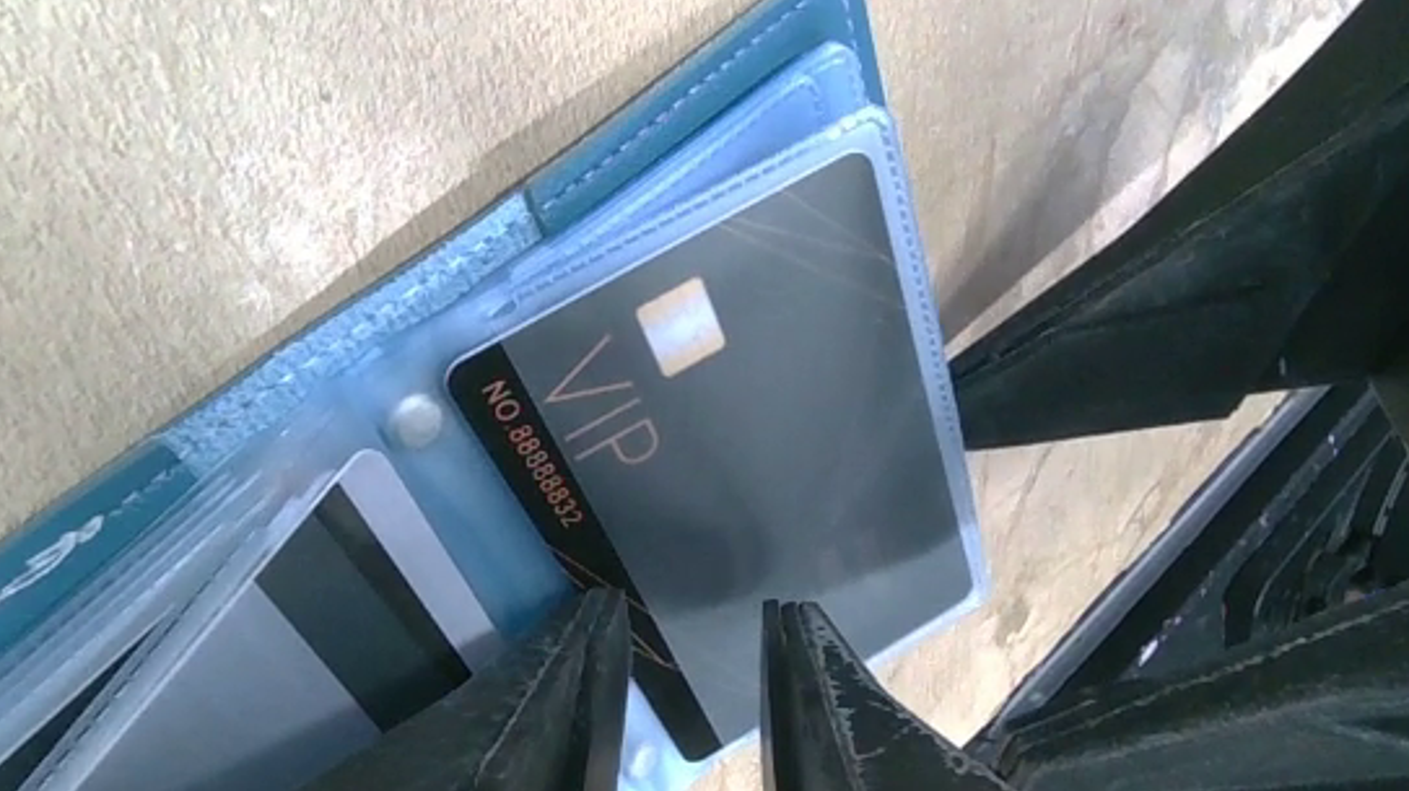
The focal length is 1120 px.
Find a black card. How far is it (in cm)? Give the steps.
Pixel: (696, 413)
Opposite edges: (566, 568), (917, 361)
Span in pixels = √((917 − 566)² + (568 − 361)²) = 407 px
Real span ≈ 5.3 cm
Depth = focal length × real span / span in pixels = 1120 × 5.3 / 407 = 14.6 cm
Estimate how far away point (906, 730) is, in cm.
9.5
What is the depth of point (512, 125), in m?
0.12
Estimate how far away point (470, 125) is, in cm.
11.9
